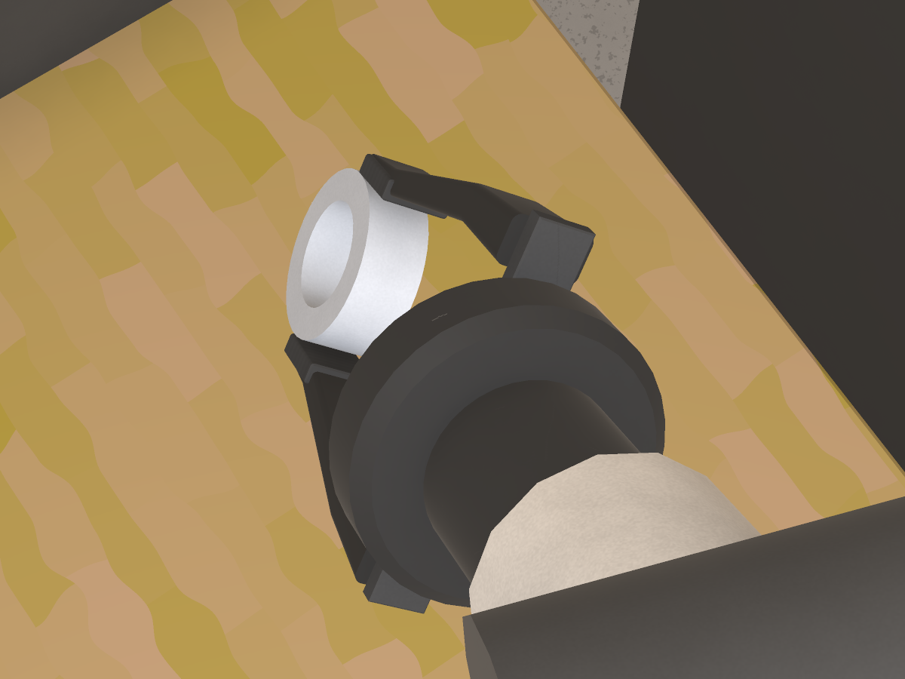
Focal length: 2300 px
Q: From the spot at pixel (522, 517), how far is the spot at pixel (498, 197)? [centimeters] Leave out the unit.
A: 11.6
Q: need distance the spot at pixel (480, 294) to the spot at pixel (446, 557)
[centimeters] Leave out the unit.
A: 6.4
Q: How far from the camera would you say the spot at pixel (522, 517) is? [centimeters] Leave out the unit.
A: 48.4
